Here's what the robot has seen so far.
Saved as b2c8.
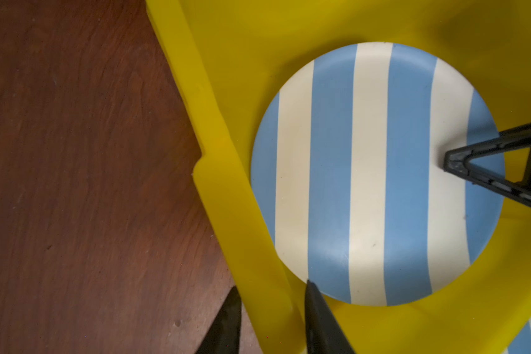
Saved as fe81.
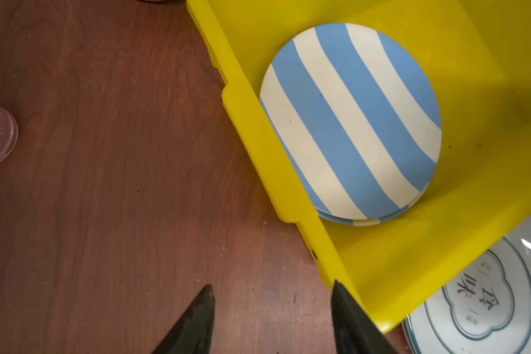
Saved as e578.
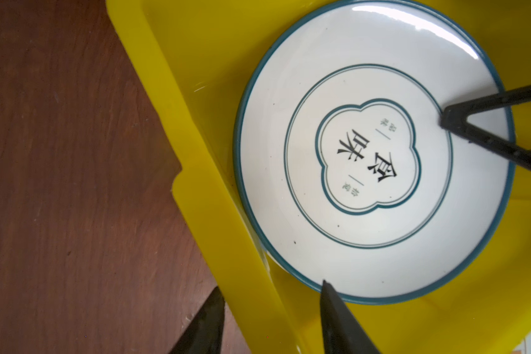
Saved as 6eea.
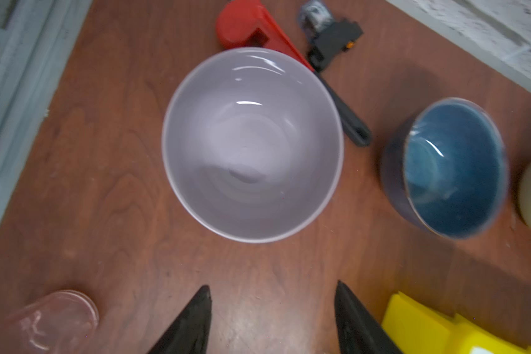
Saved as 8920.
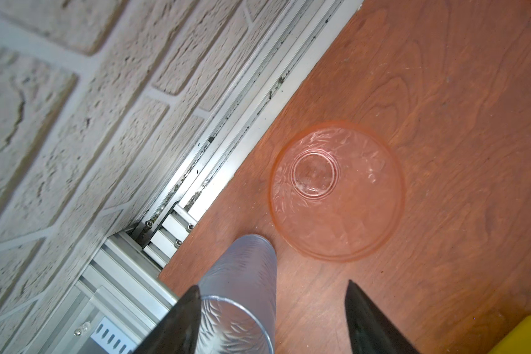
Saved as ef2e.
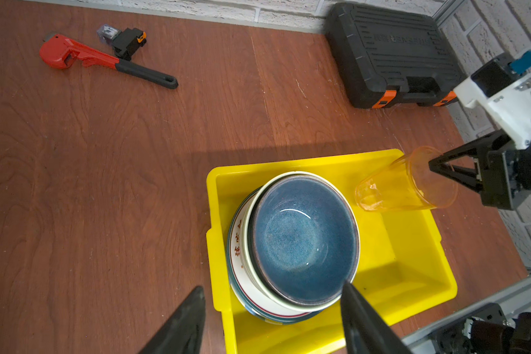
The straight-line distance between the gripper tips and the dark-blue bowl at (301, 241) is 223 mm.
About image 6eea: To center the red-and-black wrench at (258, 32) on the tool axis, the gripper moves 14 mm left and 113 mm up.
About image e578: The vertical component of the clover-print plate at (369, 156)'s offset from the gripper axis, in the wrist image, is 24 mm up.
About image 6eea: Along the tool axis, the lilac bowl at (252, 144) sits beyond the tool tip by 170 mm.
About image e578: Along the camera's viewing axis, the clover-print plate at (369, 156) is 164 mm out.
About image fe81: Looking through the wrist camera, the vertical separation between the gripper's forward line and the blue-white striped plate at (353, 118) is 34 mm up.
